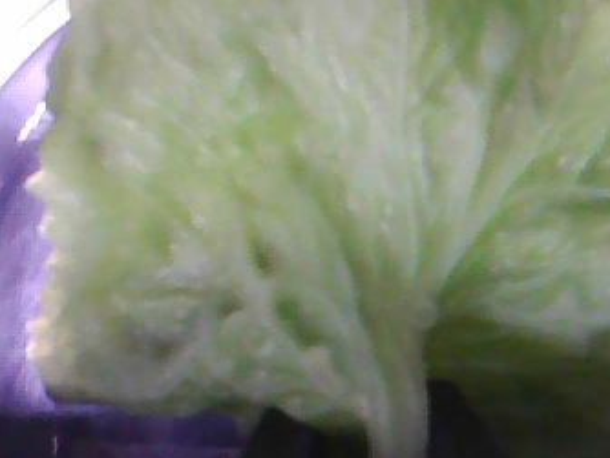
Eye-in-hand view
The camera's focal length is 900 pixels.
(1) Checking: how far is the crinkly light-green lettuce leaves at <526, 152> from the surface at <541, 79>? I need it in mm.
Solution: 9
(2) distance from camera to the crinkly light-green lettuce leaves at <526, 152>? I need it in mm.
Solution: 104
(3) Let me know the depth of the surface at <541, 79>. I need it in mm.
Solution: 102
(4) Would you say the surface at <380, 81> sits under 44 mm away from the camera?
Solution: nope
